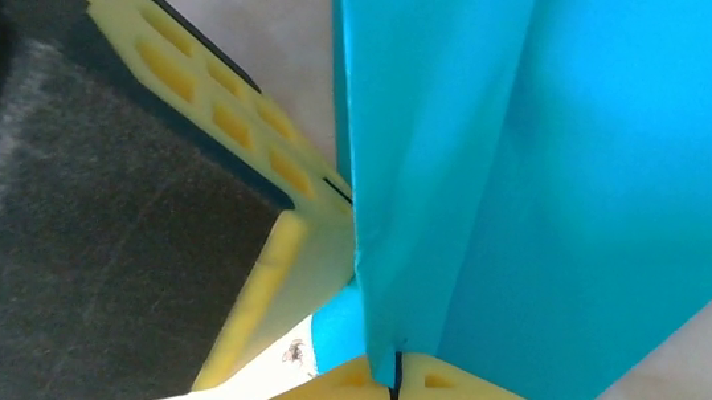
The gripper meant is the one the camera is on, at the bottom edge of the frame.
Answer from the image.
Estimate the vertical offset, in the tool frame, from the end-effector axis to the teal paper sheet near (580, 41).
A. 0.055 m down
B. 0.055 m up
B
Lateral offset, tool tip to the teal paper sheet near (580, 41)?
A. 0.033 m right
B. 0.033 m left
A
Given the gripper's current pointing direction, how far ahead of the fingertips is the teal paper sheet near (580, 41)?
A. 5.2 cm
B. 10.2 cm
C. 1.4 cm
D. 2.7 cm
D
